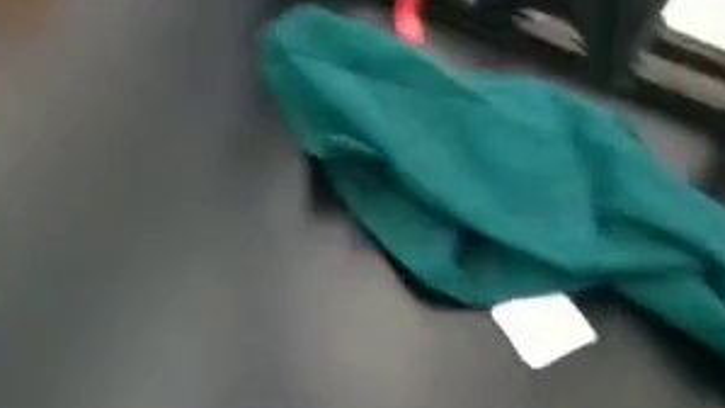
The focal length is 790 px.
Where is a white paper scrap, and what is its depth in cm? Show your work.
Pixel: (546, 326)
Opposite edges: (529, 297), (560, 358)
Apparent size = √((560 − 529)² + (358 − 297)²) = 68 px
True size ≈ 3.9 cm
Depth = focal length × true size ÷ apparent size = 790 × 3.9 ÷ 68 = 45.3 cm
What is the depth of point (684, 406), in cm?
44.0
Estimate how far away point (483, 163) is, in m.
0.47
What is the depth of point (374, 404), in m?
0.40
